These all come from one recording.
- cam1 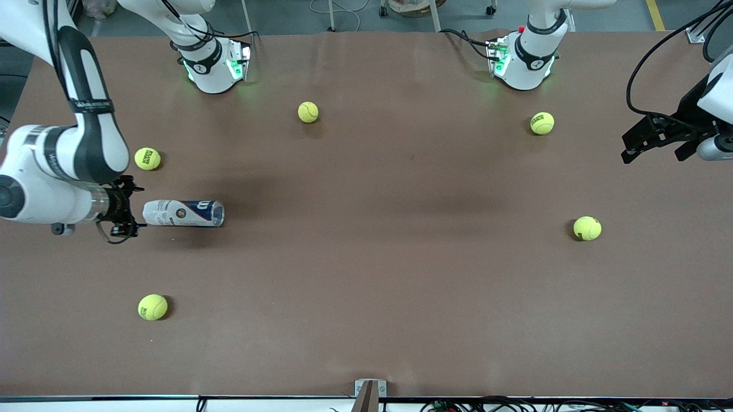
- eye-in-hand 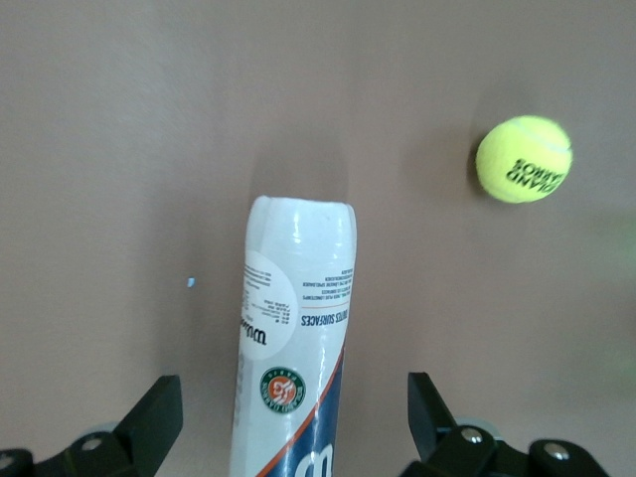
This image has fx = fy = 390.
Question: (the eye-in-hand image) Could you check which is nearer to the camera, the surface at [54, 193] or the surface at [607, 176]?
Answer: surface at [54, 193]

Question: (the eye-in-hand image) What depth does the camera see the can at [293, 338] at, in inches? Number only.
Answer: 9.2

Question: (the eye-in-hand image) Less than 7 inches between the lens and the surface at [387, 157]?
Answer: no

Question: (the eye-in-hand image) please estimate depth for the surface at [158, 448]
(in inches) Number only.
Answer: 5.0

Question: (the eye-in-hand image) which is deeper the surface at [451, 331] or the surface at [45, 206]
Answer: surface at [451, 331]

